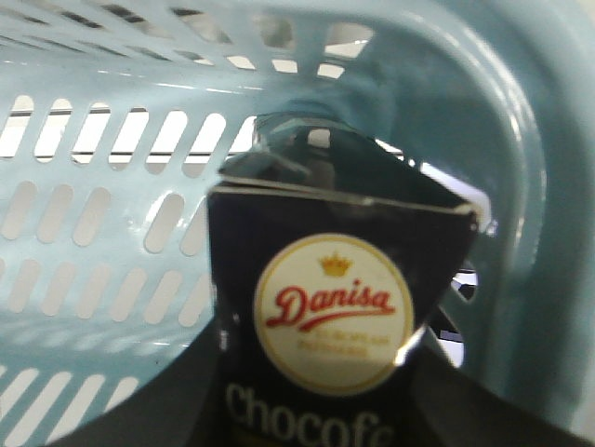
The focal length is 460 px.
Input: the basket at pixel 112,150 vs the point at 454,358, which is further away
Output: basket at pixel 112,150
Input: How far is the point at 65,206 away from the basket at pixel 112,150? Report lengths in inches.
Output: 1.5
Input: Is the point at 93,65 located more distant from the camera compared to the point at 362,285? Write 1 for yes and 0 for no.
Output: 1
Input: Given the point at 425,164 and the point at 413,33, return the one closer to the camera.
Output: point at 413,33
